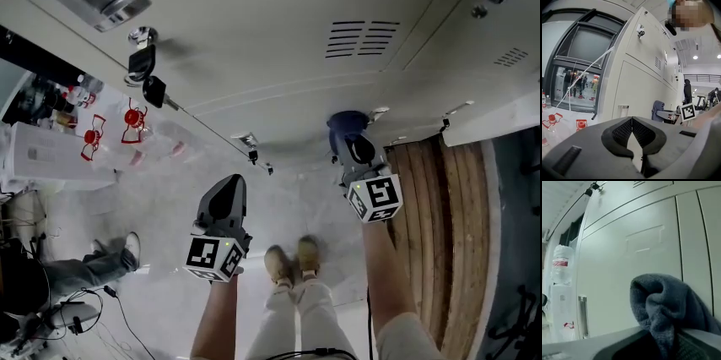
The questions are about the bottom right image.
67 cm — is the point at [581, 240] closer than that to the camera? Yep
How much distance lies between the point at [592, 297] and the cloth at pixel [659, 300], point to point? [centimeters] approx 16.5 cm
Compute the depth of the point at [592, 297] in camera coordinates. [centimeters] Roughly 21.5 cm from the viewpoint.
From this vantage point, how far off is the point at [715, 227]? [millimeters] Roughly 85 mm from the viewpoint.
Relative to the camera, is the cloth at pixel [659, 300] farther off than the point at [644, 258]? Nope
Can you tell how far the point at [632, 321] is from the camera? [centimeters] Its depth is about 14.2 cm.
